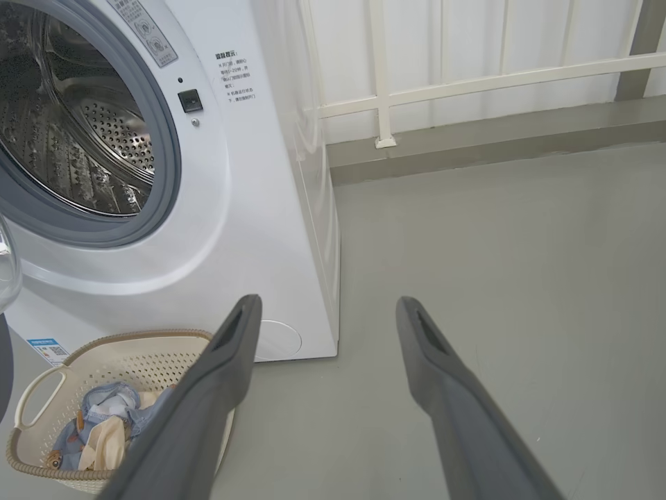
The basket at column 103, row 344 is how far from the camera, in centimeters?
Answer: 56.0 cm
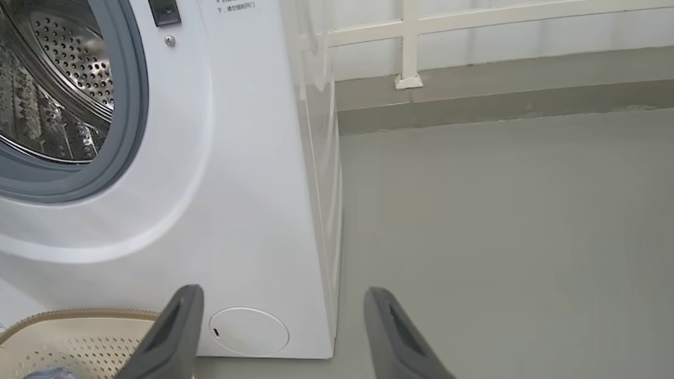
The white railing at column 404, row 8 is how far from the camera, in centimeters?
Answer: 108.9 cm
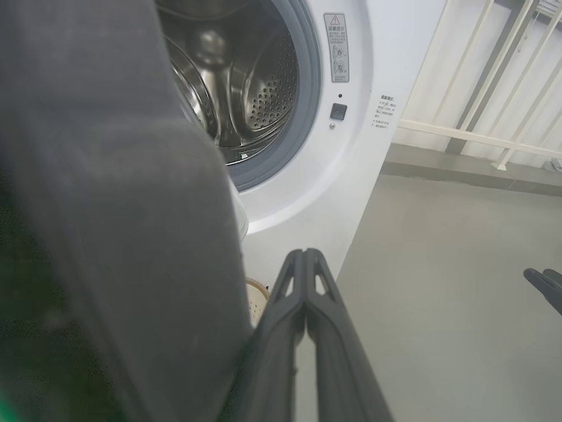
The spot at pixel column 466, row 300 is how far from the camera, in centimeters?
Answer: 76.3 cm
